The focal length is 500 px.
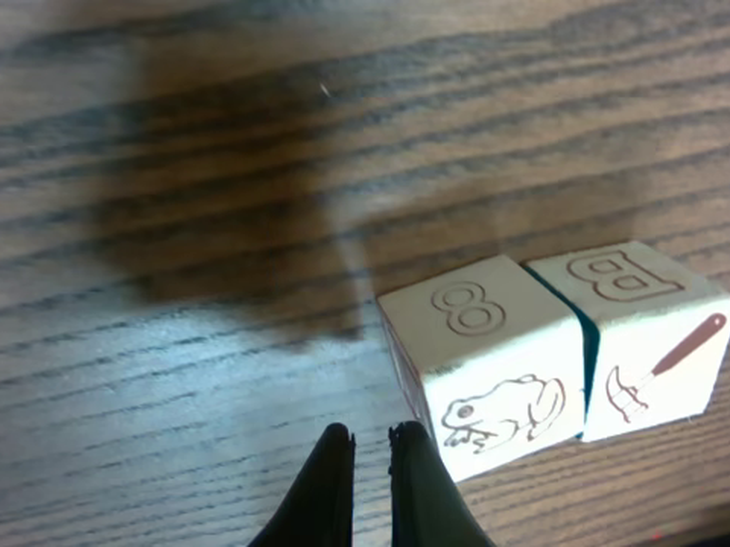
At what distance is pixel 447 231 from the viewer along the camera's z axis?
4.17 inches

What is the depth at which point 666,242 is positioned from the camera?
0.399 ft

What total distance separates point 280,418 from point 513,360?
59 mm

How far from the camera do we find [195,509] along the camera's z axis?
0.408 ft

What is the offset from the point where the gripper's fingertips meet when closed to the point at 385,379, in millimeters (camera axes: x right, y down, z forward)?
(6, -8, 25)

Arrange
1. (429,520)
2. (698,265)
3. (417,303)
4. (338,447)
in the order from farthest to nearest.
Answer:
(698,265)
(417,303)
(338,447)
(429,520)

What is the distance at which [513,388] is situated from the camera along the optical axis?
8.7cm

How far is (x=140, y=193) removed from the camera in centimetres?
8.8

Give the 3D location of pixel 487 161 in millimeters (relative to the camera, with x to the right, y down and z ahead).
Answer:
(25, -23, 101)

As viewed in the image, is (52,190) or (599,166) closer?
(52,190)

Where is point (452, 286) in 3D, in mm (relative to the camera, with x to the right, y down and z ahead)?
(19, 3, 105)

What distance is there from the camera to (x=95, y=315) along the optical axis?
96 mm

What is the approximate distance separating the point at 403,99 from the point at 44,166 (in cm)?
6.3

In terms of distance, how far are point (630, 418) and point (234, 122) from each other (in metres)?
0.097

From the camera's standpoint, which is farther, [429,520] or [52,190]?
[52,190]

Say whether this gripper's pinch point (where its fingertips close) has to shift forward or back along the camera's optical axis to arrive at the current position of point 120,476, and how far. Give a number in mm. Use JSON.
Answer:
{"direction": "forward", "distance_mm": 19}

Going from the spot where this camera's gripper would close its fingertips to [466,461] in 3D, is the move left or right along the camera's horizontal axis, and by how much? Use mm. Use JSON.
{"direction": "right", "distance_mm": 19}

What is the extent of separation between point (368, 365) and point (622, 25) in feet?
0.289

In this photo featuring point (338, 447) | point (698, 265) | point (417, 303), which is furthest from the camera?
point (698, 265)

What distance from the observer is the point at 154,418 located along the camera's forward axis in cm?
10.9

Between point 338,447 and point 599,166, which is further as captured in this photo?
point 599,166

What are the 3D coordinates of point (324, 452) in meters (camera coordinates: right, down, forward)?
(-0.006, 0.029, 0.079)

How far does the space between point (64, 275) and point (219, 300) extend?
28mm

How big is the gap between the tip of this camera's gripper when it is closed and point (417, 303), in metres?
0.031

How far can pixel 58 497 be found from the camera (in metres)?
0.113

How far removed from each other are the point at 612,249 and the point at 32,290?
122 mm

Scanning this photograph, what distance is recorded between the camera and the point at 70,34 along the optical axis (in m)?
0.075
